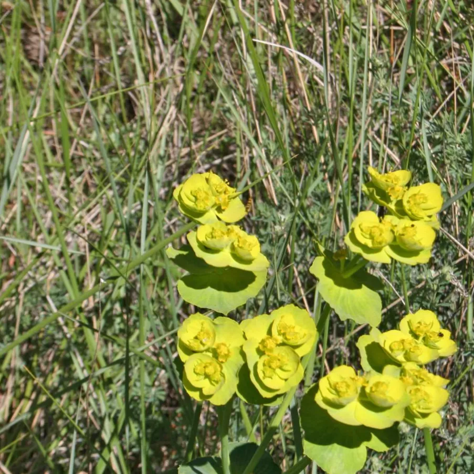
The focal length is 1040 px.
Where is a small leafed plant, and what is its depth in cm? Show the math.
Location: (295, 332)
Endpoints: (174, 190), (427, 435)
Size in the image = √((427 - 174)² + (435 - 190)²) = 352 px
True size ≈ 10.6 cm
Depth = focal length · true size / size in the image = 1040 · 10.6 / 352 = 31.3 cm
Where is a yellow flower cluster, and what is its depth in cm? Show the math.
Location: (244, 347)
Endpoints: (185, 364), (315, 338)
Size in the image = √((315 - 185)² + (364 - 338)²) = 133 px
True size ≈ 3.9 cm
Depth = focal length · true size / size in the image = 1040 · 3.9 / 133 = 30.5 cm
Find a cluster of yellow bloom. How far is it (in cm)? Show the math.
Location: (391, 377)
Endpoints: (333, 418), (449, 338)
Size in the image = √((449 - 333)² + (418 - 338)²) = 141 px
True size ≈ 4.1 cm
Depth = focal length · true size / size in the image = 1040 · 4.1 / 141 = 30.2 cm
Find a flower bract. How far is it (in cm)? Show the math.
Location: (278, 348)
Endpoints: (263, 396), (291, 304)
Size in the image = √((291 - 263)² + (396 - 304)²) = 96 px
True size ≈ 2.8 cm
Depth = focal length · true size / size in the image = 1040 · 2.8 / 96 = 30.3 cm
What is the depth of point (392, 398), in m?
0.29
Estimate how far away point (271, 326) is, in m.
0.32
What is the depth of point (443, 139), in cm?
43.3
